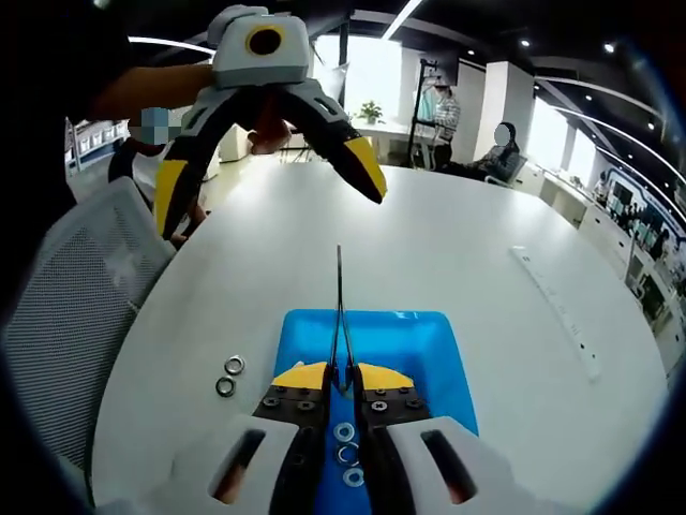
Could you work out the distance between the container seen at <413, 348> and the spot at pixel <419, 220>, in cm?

27.5

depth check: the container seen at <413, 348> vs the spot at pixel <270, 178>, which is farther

spot at pixel <270, 178>

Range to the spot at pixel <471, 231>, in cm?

38.2

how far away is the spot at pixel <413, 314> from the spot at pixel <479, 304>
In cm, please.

13.7

